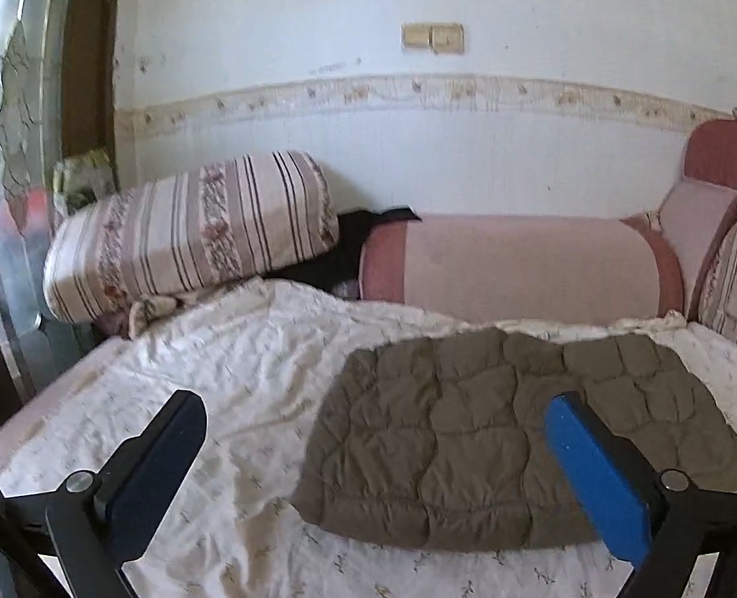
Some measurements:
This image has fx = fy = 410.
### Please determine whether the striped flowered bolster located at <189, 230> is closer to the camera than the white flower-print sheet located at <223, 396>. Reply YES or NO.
NO.

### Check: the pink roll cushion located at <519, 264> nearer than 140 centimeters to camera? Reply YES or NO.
YES.

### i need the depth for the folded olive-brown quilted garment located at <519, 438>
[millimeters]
Looks like 379 millimeters.

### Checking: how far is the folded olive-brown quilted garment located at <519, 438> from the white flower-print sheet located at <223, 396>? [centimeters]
About 45.2 centimeters apart.

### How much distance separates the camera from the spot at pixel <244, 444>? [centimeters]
I'd estimate 50.5 centimeters.

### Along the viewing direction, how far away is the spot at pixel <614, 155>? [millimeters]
The depth is 966 millimeters.

